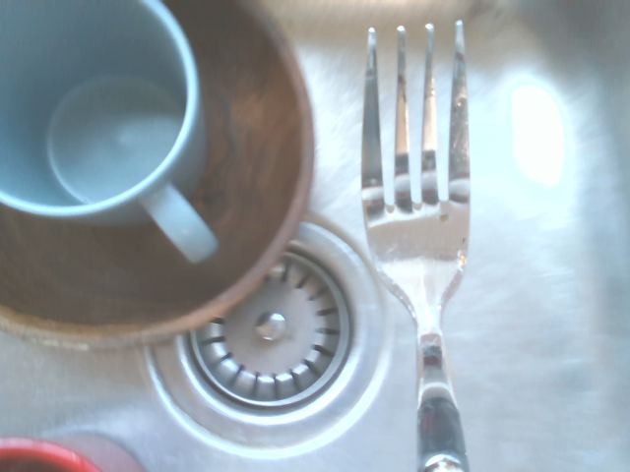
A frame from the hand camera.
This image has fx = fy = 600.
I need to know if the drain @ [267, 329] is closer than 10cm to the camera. no
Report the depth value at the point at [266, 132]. about 27.0cm
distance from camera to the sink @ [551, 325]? about 28.7cm
